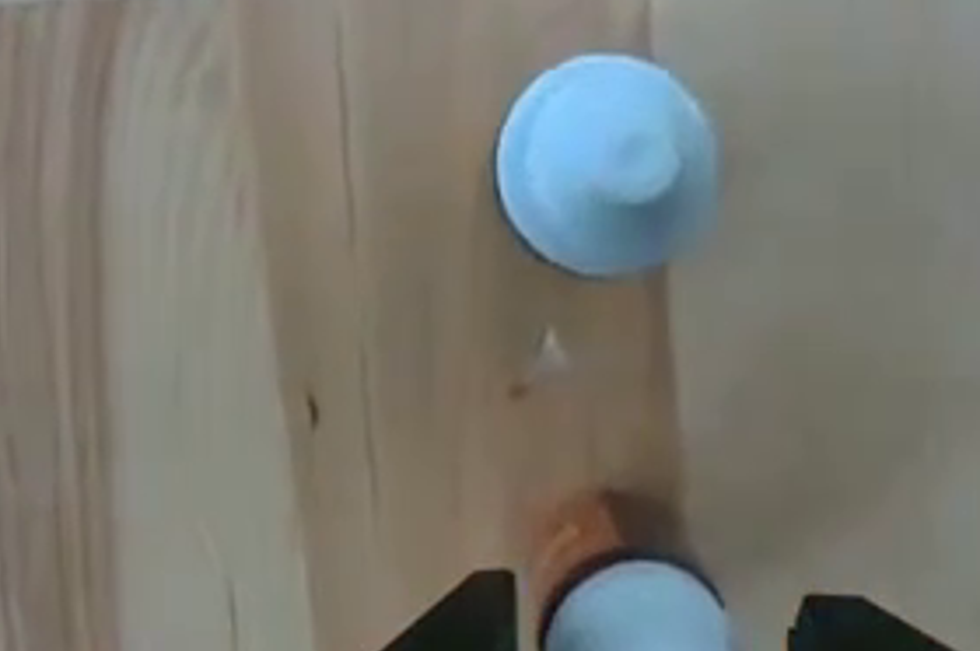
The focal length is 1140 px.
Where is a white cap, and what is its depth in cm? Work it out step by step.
Location: (607, 152)
Endpoints: (607, 54), (607, 274)
Apparent size = 274 - 54 = 220 px
Actual size ≈ 1.6 cm
Depth = focal length · actual size / apparent size = 1140 · 1.6 / 220 = 8.3 cm
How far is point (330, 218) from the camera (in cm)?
12.0
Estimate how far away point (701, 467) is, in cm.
12.9
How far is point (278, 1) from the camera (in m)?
0.116
